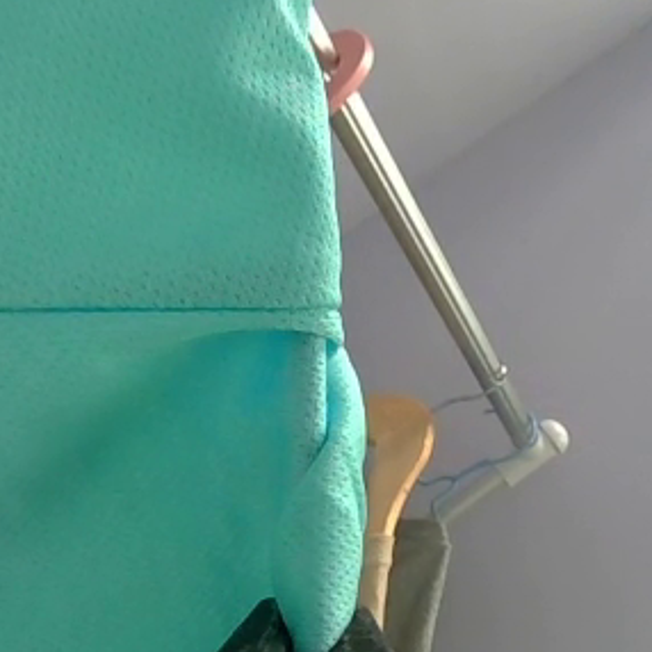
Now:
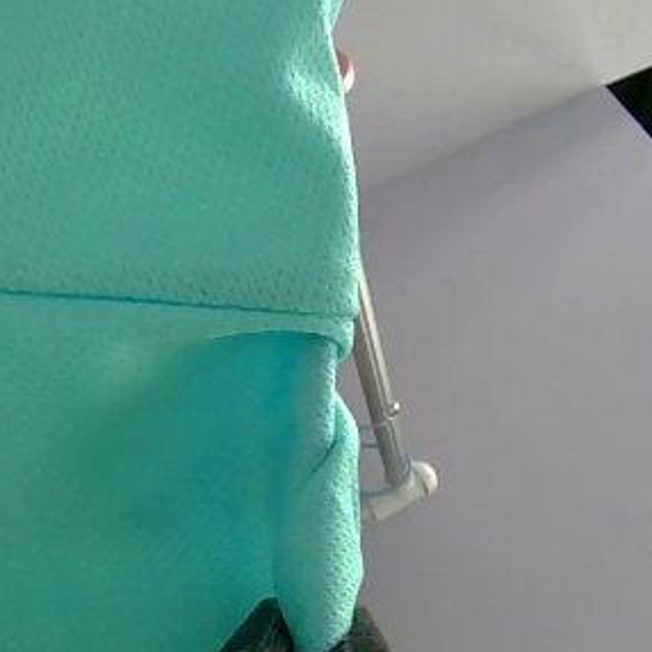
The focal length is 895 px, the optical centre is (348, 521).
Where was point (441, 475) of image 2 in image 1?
[572, 432]
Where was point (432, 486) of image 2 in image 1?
[563, 445]
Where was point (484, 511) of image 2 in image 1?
[624, 464]
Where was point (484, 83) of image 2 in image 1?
[585, 0]
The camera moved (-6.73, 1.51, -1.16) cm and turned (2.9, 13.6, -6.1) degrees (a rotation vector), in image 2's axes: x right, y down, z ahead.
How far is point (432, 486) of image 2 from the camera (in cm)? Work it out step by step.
In image 1: (563, 445)
Lens distortion: small
Corrected for the turn = (563, 445) rotated by (-2.9, -13.6, 6.1) degrees = (351, 504)
Shift in x = 351 − 432 = -81 px
Pixels from centre = 351 − 348 = 3 px
Depth = (focal length × move right − pixels from centre × move ahead) / shift = (895 × (-6.73) − 3 × (-1.16)) / (-81) = (-6023.35 − (-3.48)) / (-81) = -6019.87 / (-81) = 74.3 cm
